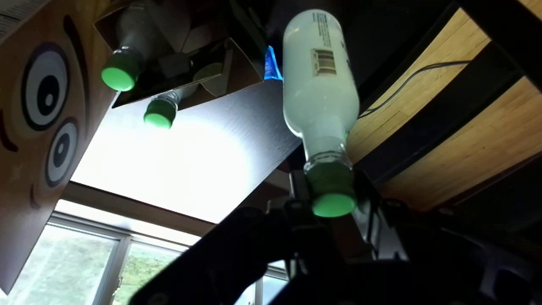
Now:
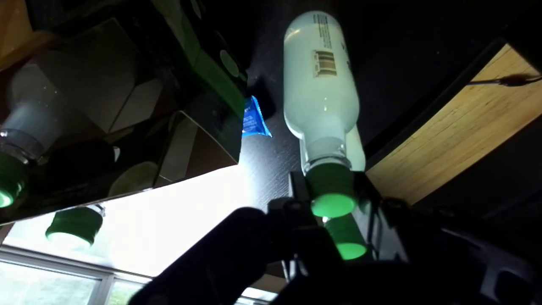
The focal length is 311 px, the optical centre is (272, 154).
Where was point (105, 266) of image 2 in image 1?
[123, 228]
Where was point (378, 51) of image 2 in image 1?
[363, 10]
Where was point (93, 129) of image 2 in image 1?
[171, 52]
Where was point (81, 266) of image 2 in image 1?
[102, 227]
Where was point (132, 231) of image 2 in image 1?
[163, 172]
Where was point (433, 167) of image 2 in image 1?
hidden
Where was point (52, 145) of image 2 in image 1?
[147, 60]
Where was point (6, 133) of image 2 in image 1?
[124, 47]
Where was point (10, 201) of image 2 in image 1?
[132, 85]
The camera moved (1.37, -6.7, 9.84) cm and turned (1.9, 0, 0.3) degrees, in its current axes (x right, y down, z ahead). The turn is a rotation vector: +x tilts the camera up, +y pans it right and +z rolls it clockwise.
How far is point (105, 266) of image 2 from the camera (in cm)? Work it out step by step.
Same point in image 1: (123, 228)
Lens distortion: small
With the camera's turn undone = (123, 228) rotated by (-1.9, 0, -0.3) degrees = (122, 240)
Shift in y = 240 − 266 = -26 px
Pixels from centre = 240 − 154 = 86 px
Depth = (focal length × move down − pixels from centre × move ahead) ÷ shift = (311 × (-6.7) − 86 × 9.84) ÷ (-26) = (-2083.7 − 846.24) ÷ (-26) = -2929.94 ÷ (-26) = 112.7 cm
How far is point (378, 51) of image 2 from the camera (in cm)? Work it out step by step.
Same point in image 1: (363, 10)
Lens distortion: small
With the camera's turn undone = (363, 10) rotated by (-1.9, 0, -0.3) degrees = (361, 22)
Shift in y = 22 − 51 = -29 px
Pixels from centre = 22 − 154 = -132 px
Depth = (focal length × move down − pixels from centre × move ahead) ÷ shift = (311 × (-6.7) − (-132) × 9.84) ÷ (-29) = (-2083.7 − (-1298.88)) ÷ (-29) = -784.82 ÷ (-29) = 27.1 cm
